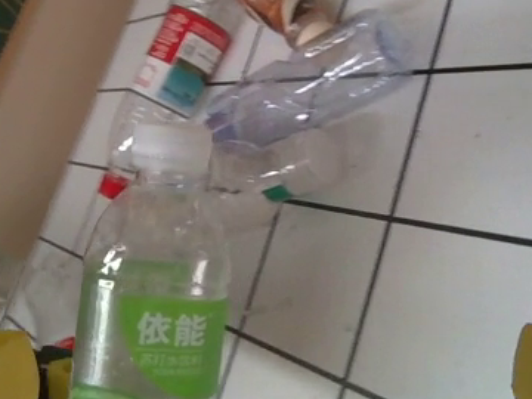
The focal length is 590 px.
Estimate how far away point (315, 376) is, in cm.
35.4
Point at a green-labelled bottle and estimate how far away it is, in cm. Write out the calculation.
Pixel: (151, 359)
Edges: (82, 288), (228, 310)
Apparent size = √((228 - 82)² + (310 - 288)²) = 148 px
Actual size ≈ 5.8 cm
Depth = focal length × actual size / apparent size = 590 × 5.8 / 148 = 23.1 cm
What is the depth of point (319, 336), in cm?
36.3
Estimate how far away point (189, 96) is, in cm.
54.6
